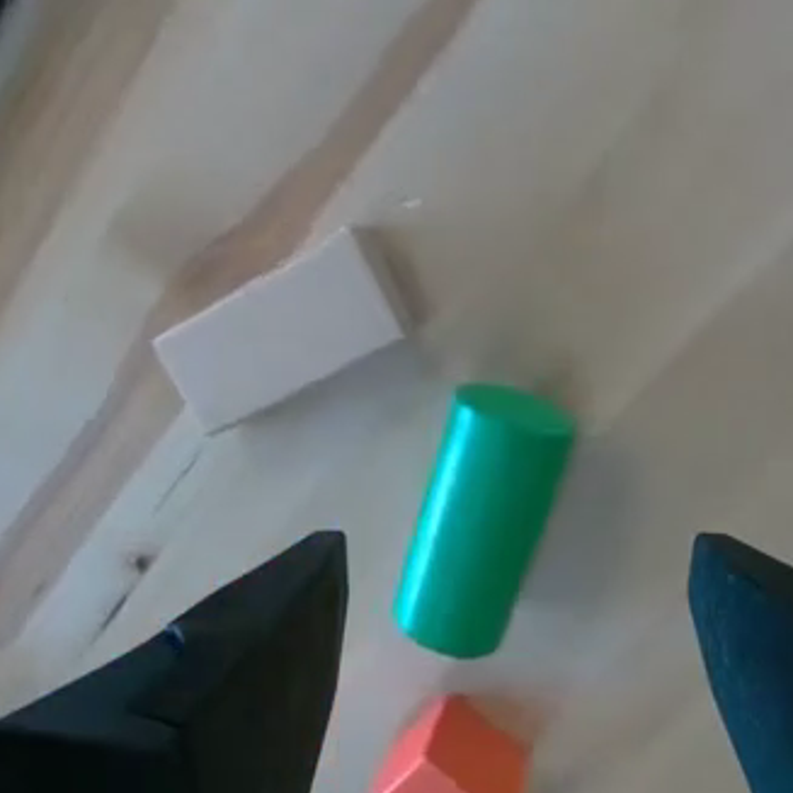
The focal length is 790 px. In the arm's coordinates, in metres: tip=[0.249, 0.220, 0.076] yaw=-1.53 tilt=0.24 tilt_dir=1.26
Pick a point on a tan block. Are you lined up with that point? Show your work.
Tan block: at (289, 335)
Going straight down, the gripper lands at: (588, 416)
Offset right in the picture ≈ -0.072 m
Offset up in the picture ≈ 0.020 m
Picture right, in the arm's axes = (cos(yaw), sin(yaw)) = (cos(-1.53), sin(-1.53)) = (0.041, -0.999)
Picture up, in the arm's axes = (-sin(yaw), cos(yaw)) = (0.999, 0.041)
Move = offset right · picture right + offset up · picture up = -0.072 · (0.041, -0.999) + 0.020 · (0.999, 0.041) = (0.017, 0.073) m
New position = tip + move = (0.249, 0.220) + (0.017, 0.073) = (0.266, 0.293) m
Length of the move = √(0.017² + 0.073²) = 0.075 m
Lined up (within 0.02 m)? 0.075 ≥ 0.02, so no
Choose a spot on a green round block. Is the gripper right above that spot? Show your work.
Green round block: at (486, 525)
Going straight down, the gripper lands at: (588, 416)
Offset right in the picture ≈ -0.021 m
Offset up in the picture ≈ -0.020 m
Picture right, in the arm's axes = (cos(yaw), sin(yaw)) = (cos(-1.53), sin(-1.53)) = (0.041, -0.999)
Picture up, in the arm's axes = (-sin(yaw), cos(yaw)) = (0.999, 0.041)
Move = offset right · picture right + offset up · picture up = -0.021 · (0.041, -0.999) + (-0.020) · (0.999, 0.041) = (-0.021, 0.020) m
New position = tip + move = (0.249, 0.220) + (-0.021, 0.020) = (0.228, 0.240) m
Length of the move = √((-0.021)² + 0.020²) = 0.029 m
Lined up (within 0.02 m)? 0.029 ≥ 0.02, so no
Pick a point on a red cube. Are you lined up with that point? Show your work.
Red cube: at (445, 782)
Going straight down, the gripper lands at: (588, 416)
Offset right in the picture ≈ -0.033 m
Offset up in the picture ≈ -0.099 m
Picture right, in the arm's axes = (cos(yaw), sin(yaw)) = (cos(-1.53), sin(-1.53)) = (0.041, -0.999)
Picture up, in the arm's axes = (-sin(yaw), cos(yaw)) = (0.999, 0.041)
Move = offset right · picture right + offset up · picture up = -0.033 · (0.041, -0.999) + (-0.099) · (0.999, 0.041) = (-0.100, 0.029) m
New position = tip + move = (0.249, 0.220) + (-0.100, 0.029) = (0.149, 0.249) m
Length of the move = √((-0.100)² + 0.029²) = 0.104 m
Lined up (within 0.02 m)? 0.104 ≥ 0.02, so no
